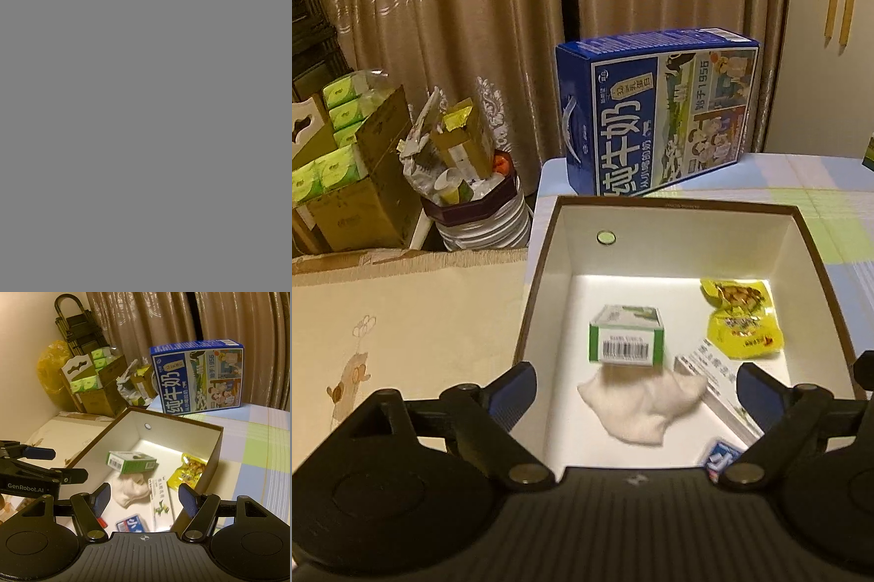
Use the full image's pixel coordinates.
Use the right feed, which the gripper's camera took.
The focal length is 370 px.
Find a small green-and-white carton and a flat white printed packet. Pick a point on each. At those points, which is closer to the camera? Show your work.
Small green-and-white carton: at (628, 336), depth ≈ 26.5 cm
Flat white printed packet: at (718, 390), depth ≈ 30.9 cm
Comparison: 26.5 < 30.9
Answer: small green-and-white carton
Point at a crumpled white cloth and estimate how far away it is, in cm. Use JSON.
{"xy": [641, 407], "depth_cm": 29.2}
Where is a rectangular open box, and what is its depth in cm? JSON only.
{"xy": [676, 204], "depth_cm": 34.7}
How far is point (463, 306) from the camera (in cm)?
73.9
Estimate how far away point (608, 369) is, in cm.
31.2
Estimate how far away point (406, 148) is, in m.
0.780
